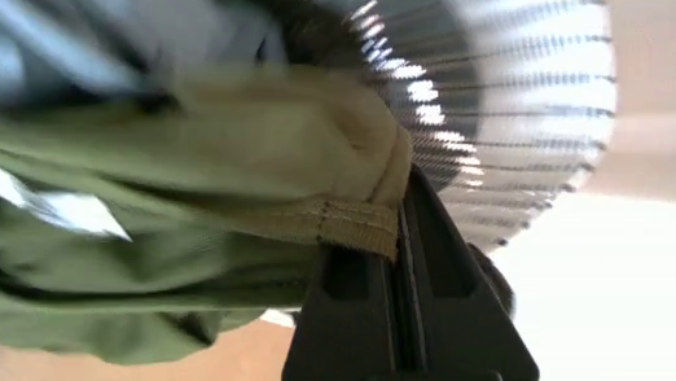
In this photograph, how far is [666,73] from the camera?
1.680 ft

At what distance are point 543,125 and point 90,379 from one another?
72.7 centimetres

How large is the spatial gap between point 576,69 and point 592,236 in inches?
18.08

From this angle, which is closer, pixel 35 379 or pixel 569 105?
pixel 569 105

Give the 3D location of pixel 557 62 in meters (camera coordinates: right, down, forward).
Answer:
(0.251, -0.145, 0.466)

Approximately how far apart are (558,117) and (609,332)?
0.41 m

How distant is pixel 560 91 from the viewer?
18.86 inches

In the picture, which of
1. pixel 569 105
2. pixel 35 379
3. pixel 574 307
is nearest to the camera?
pixel 569 105

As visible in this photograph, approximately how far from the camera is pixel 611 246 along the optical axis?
2.466 ft

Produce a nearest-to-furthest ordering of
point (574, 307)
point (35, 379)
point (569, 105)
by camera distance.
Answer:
point (569, 105)
point (35, 379)
point (574, 307)

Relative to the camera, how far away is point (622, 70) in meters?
0.54

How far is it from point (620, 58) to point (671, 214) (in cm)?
36.4

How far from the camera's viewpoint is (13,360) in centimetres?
58.3

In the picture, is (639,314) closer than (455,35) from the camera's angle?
No

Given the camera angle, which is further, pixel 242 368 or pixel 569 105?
pixel 242 368

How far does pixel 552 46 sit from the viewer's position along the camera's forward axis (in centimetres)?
45.8

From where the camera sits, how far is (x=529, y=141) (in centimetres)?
51.0

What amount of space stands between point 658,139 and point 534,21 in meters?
0.35

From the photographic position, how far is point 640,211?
0.75 metres

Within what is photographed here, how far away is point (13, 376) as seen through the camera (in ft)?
1.92

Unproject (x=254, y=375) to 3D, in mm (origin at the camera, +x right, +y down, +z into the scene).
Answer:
(-148, 332, 761)

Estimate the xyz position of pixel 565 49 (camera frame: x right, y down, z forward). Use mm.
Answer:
(251, -155, 451)

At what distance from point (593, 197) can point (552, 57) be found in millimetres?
485
